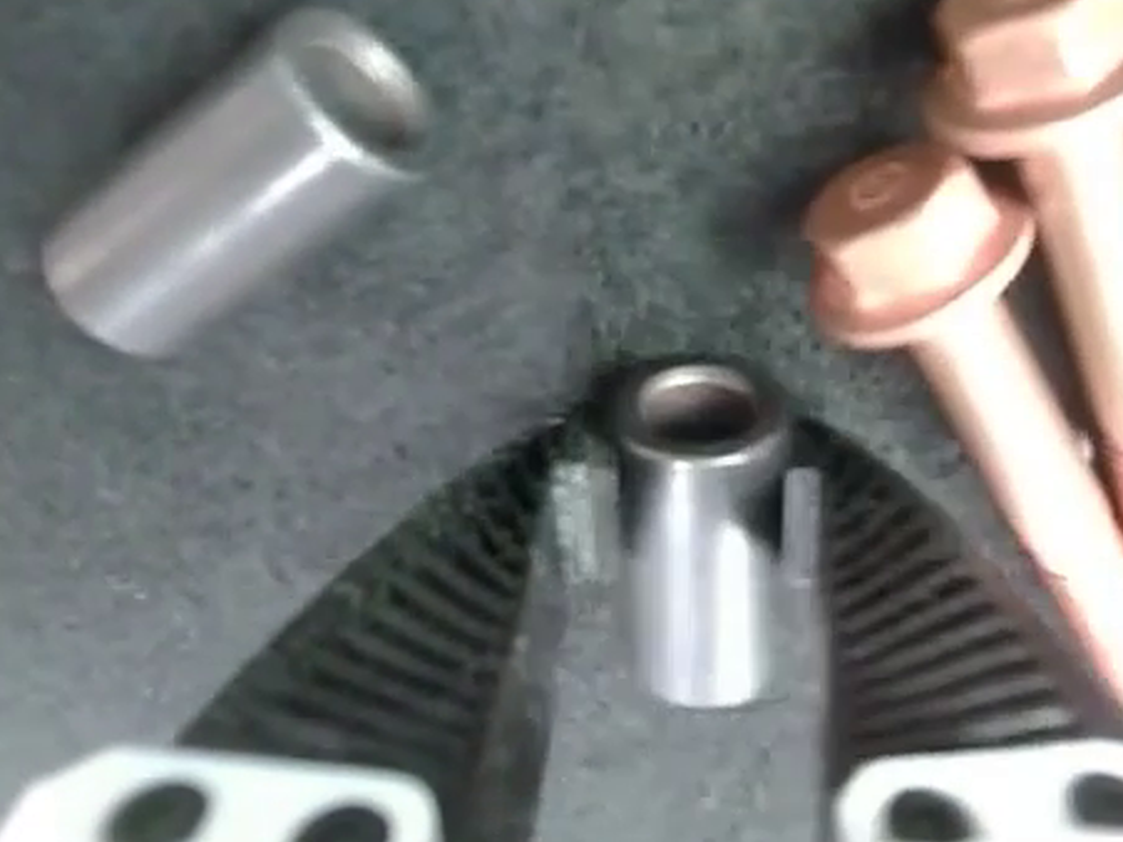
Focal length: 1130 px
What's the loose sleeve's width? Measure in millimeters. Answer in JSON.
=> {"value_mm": 19}
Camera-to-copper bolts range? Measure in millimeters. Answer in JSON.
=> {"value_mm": 106}
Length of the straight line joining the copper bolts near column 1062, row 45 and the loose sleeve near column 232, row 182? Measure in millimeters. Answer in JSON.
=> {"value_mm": 85}
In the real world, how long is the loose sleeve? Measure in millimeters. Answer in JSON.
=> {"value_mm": 48}
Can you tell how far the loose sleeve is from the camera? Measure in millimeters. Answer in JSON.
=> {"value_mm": 119}
